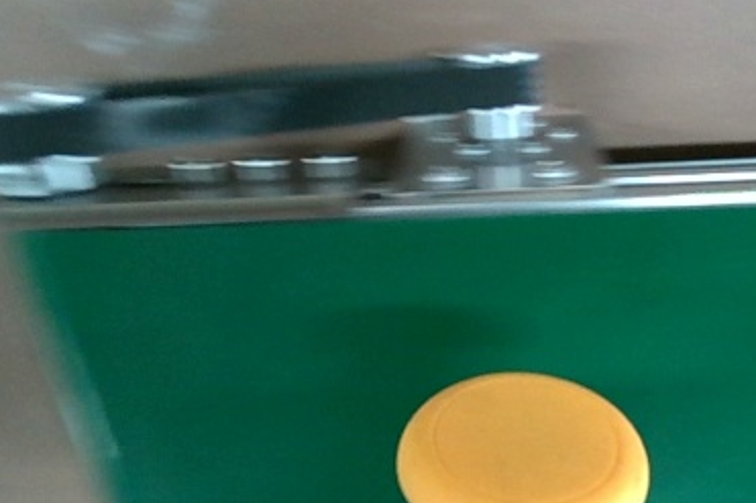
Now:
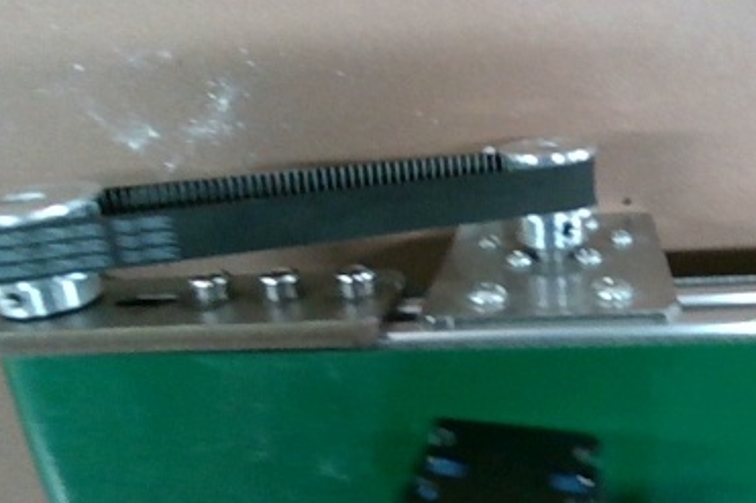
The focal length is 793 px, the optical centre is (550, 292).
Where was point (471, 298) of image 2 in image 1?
[430, 180]
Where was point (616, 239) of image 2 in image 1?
[556, 134]
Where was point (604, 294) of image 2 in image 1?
[549, 175]
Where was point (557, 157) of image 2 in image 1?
[503, 58]
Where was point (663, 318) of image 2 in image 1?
[605, 192]
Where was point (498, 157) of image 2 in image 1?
[448, 60]
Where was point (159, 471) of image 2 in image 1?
[154, 338]
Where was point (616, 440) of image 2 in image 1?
[558, 300]
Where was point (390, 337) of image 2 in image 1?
[362, 211]
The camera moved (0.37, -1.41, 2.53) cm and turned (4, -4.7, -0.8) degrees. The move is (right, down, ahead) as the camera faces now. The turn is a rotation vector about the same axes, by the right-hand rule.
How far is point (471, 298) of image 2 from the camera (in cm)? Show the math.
Match in image 1: (430, 180)
Lens distortion: small
Corrected for the turn = (430, 180) rotated by (-4, 4.7, 0.8) degrees = (498, 236)
Parallax in y = 236 - 298 = -62 px
Pixels from centre = 236 - 292 = -56 px
Depth = (focal length · move down - pixels from centre · move ahead) / parallax = (793 · (-1.41) - (-56) · 2.53) / (-62) = (-1118.13 - (-141.68)) / (-62) = -976.45 / (-62) = 15.7 cm
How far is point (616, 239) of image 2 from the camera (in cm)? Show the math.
Match in image 1: (556, 134)
Lens distortion: small
Corrected for the turn = (556, 134) rotated by (-4, 4.7, 0.8) degrees = (623, 191)
Parallax in y = 191 - 239 = -48 px
Pixels from centre = 191 - 292 = -101 px
Depth = (focal length · move down - pixels from centre · move ahead) / parallax = (793 · (-1.41) - (-101) · 2.53) / (-48) = (-1118.13 - (-255.53)) / (-48) = -862.6 / (-48) = 18.0 cm
